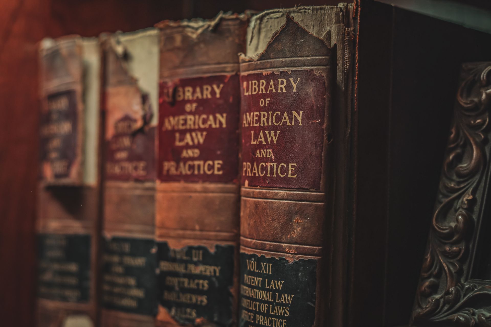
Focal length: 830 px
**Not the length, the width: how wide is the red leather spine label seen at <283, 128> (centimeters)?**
Approx. 4.6 centimeters.

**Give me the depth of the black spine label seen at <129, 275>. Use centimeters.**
Approx. 56.6 centimeters.

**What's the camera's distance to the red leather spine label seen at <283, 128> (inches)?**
Approx. 18.4 inches.

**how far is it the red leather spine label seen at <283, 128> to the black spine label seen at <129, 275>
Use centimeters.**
Approx. 16.9 centimeters.

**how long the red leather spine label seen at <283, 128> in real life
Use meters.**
Approx. 0.065 meters.

